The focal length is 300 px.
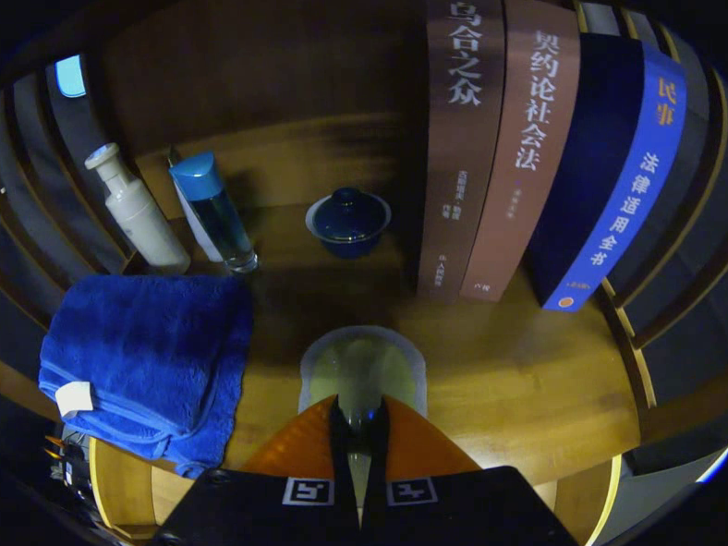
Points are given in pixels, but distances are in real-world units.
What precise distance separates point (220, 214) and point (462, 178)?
0.606 ft

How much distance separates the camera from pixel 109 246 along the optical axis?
10.46 inches

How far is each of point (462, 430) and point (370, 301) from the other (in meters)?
0.138

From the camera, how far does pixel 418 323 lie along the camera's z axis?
0.234 meters

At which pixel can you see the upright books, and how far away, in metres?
[504,148], 0.133 metres

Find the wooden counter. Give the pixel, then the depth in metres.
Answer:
(522, 387), 0.187 metres

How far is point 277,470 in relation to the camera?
0.233 ft

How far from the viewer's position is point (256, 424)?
18.1 centimetres

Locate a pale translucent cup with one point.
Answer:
[363, 370]

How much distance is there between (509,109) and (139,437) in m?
0.308

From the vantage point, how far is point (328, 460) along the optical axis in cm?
8.0

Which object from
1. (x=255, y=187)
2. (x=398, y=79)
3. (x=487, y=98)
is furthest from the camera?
(x=255, y=187)

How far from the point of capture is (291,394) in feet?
0.652

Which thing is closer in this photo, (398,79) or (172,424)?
(172,424)

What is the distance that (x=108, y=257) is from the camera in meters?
0.272

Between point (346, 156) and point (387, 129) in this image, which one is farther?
point (346, 156)

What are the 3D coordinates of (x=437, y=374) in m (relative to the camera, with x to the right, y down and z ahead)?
(0.053, 0.084, 0.203)

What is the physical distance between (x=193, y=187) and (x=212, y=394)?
17.0 centimetres

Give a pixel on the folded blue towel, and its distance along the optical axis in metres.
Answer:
(149, 361), 0.151 metres

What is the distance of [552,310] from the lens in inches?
9.01

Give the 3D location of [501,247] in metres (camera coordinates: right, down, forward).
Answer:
(0.094, -0.021, 0.193)
